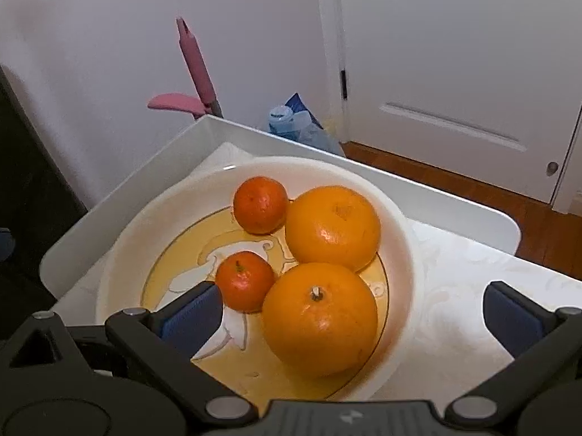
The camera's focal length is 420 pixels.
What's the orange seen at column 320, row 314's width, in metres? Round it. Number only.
0.06
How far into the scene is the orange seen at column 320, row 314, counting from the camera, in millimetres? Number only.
192
